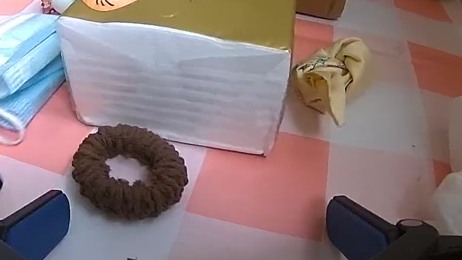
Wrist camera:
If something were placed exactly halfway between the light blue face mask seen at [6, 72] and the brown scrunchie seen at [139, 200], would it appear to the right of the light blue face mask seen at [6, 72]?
Yes
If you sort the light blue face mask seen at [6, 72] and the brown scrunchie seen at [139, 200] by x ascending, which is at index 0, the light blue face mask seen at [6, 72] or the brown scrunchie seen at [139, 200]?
The light blue face mask
